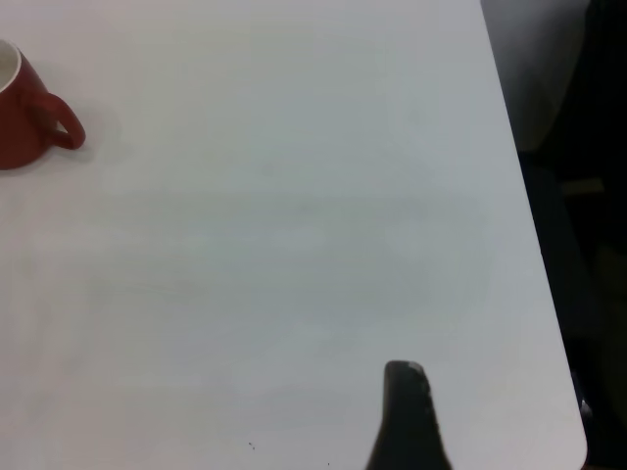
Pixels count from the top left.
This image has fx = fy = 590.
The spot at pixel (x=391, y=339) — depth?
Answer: ~18.6 inches.
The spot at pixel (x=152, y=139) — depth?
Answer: ~22.0 inches.
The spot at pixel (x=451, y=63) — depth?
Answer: ~24.3 inches.
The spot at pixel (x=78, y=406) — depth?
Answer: ~17.3 inches.
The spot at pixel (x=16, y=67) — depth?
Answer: ~19.9 inches.
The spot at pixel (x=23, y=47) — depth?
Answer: ~23.9 inches.
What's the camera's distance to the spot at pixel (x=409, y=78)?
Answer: ~23.8 inches.
